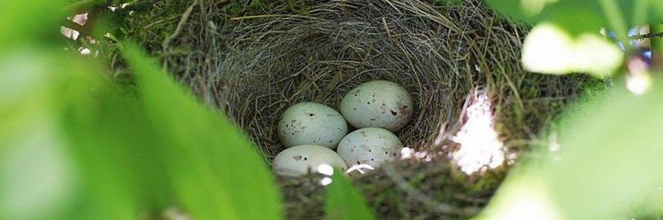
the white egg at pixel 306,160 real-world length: 19mm.
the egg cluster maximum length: 45mm.
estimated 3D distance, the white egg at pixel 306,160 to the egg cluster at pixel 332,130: 34mm.
